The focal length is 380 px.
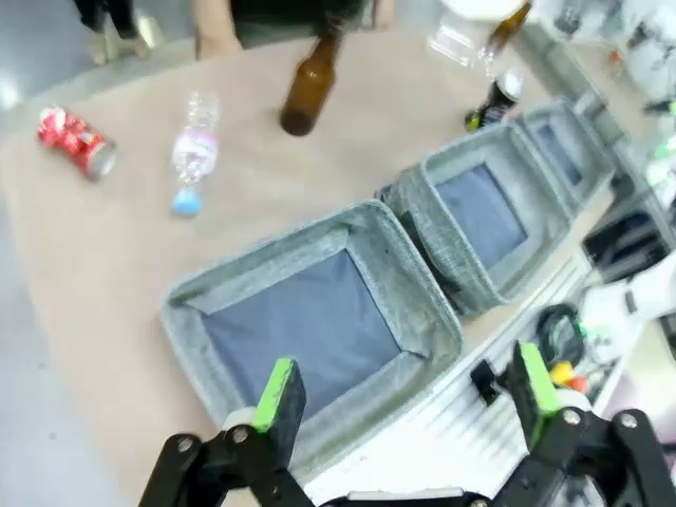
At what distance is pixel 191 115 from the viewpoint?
1.610 ft

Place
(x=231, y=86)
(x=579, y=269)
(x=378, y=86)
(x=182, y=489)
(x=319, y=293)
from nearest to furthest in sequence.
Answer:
(x=182, y=489)
(x=319, y=293)
(x=231, y=86)
(x=378, y=86)
(x=579, y=269)

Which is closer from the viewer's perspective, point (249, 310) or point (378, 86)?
point (249, 310)

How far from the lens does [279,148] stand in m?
0.524

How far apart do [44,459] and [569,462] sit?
4.525ft

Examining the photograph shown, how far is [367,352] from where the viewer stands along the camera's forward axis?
46.4 cm

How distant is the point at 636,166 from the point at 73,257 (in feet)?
6.544

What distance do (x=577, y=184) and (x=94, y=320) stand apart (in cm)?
95.1

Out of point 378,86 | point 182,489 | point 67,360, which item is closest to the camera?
point 182,489

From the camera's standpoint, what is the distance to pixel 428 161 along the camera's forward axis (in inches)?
19.16

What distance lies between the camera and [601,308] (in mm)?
772

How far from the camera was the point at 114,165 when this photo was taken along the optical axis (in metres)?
0.431

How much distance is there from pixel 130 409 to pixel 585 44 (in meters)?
2.251

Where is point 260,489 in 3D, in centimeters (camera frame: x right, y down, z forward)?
(-1.8, 5.3, 7.7)

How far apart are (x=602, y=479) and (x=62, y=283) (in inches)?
19.23

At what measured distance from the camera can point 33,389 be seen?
2.934 ft

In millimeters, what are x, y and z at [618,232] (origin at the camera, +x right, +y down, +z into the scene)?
(1809, -171, 2015)

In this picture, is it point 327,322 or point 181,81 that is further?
point 181,81

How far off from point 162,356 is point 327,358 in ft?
0.630

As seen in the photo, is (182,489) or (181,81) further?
(181,81)

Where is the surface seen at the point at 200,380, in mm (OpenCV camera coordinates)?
(-129, 113, 330)

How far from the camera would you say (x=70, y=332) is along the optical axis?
0.350 m

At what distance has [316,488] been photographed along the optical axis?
19.87 inches
